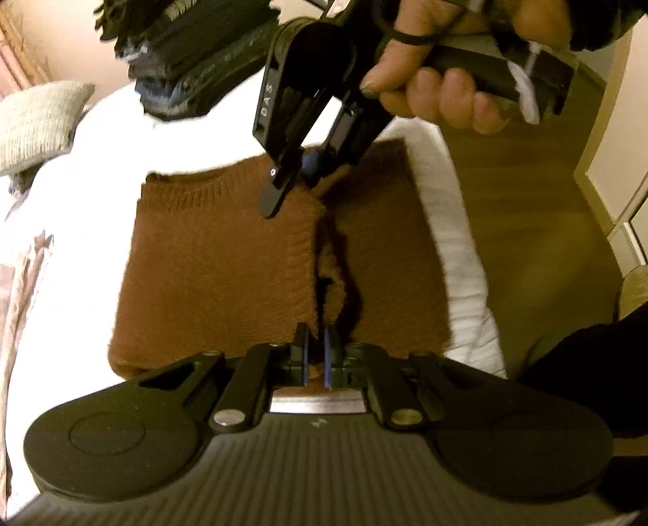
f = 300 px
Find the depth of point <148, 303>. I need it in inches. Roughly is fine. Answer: ~10 in
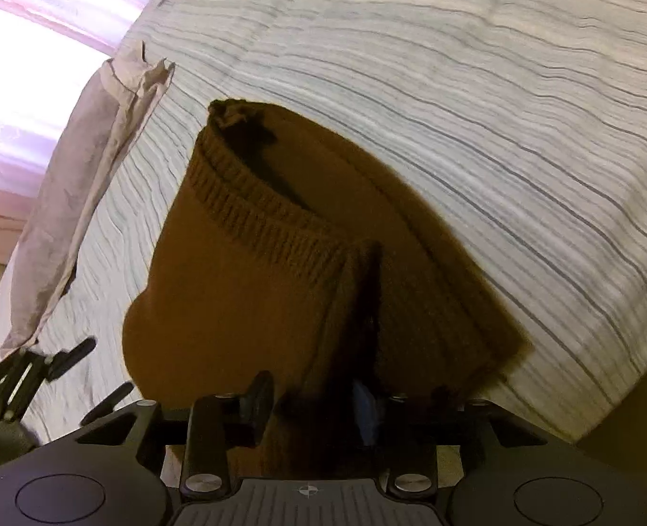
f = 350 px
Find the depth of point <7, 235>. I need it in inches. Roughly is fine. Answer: ~54 in
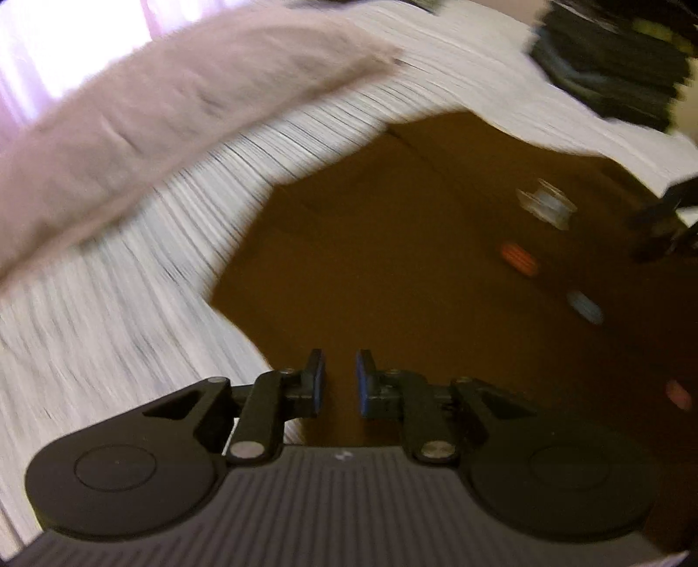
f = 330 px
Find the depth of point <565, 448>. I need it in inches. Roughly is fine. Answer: ~2 in
